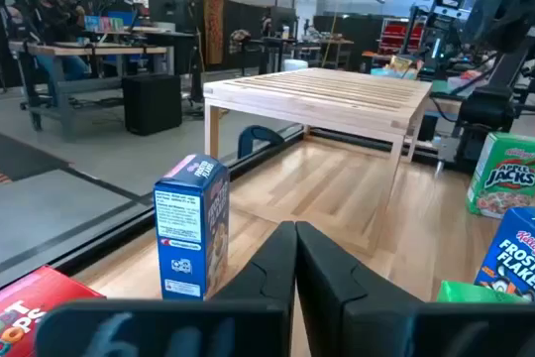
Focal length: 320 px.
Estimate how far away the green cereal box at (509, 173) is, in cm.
46.3
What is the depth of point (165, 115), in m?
3.536
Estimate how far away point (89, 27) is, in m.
3.090
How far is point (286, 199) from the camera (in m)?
0.497
